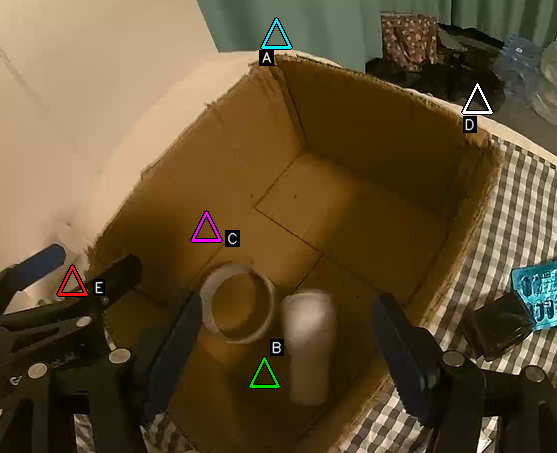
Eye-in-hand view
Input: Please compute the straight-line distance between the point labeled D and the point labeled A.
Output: Around 92.7 cm.
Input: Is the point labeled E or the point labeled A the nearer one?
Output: Going with the point labeled E.
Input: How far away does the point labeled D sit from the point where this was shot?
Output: It's roughly 100.8 cm from the lens.
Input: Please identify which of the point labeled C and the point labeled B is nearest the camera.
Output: It looks like the point labeled B is nearer.
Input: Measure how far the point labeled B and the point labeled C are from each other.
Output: approx 15.4 cm
